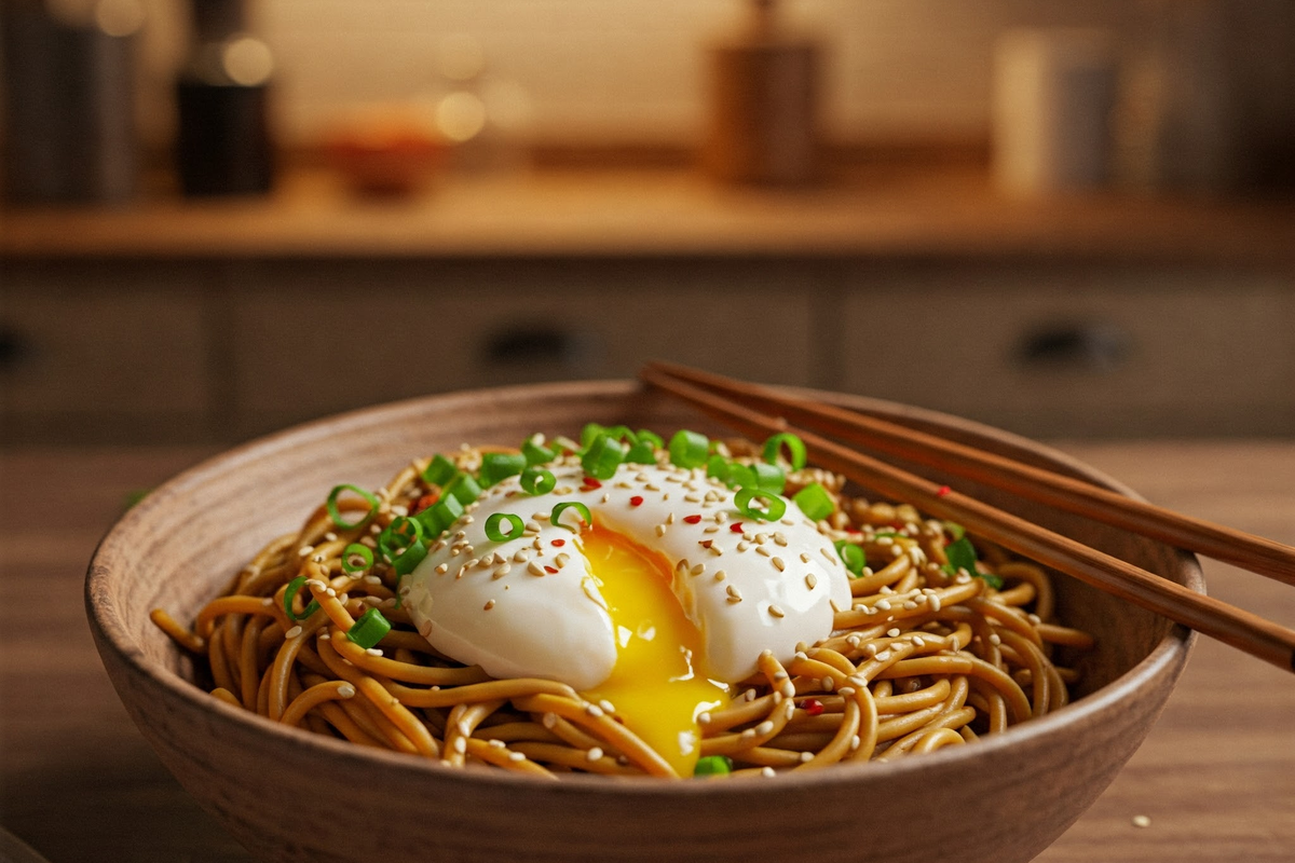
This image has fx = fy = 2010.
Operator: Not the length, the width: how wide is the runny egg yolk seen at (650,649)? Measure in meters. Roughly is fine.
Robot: about 0.02 meters
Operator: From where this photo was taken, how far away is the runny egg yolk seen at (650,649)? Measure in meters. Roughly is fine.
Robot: about 0.35 meters
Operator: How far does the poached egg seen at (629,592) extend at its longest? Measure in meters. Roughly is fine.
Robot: about 0.08 meters
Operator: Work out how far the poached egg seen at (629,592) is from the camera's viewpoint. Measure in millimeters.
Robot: about 359 millimeters
